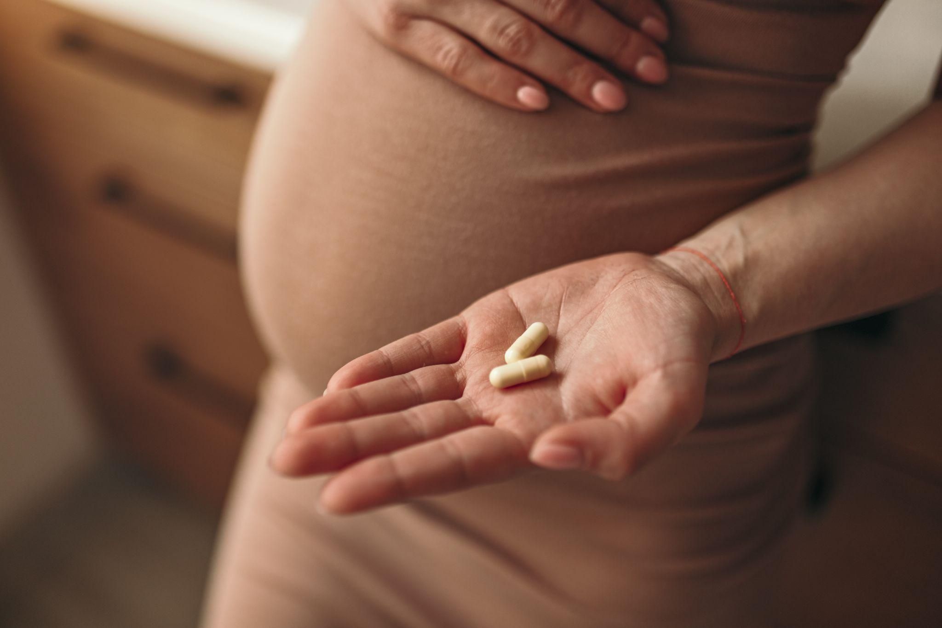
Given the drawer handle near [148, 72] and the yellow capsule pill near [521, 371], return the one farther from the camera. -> The drawer handle sits farther back.
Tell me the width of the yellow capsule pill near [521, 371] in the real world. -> It's about 0.8 centimetres across.
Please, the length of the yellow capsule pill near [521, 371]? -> 2.4 centimetres end to end.
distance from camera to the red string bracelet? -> Its depth is about 36.8 centimetres.
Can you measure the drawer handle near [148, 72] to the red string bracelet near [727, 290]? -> Close to 46.3 centimetres.
